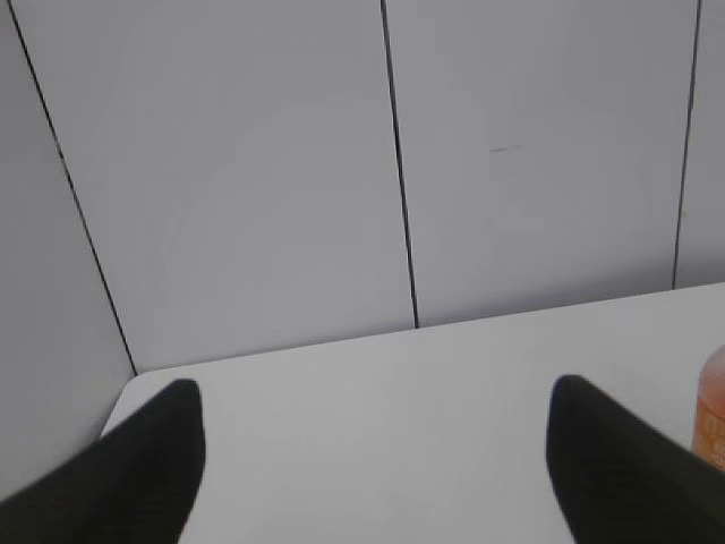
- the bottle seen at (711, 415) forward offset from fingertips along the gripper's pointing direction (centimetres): 18.1
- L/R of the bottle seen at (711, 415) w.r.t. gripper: right
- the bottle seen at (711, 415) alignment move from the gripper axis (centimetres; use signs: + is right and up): 20.5, -13.5
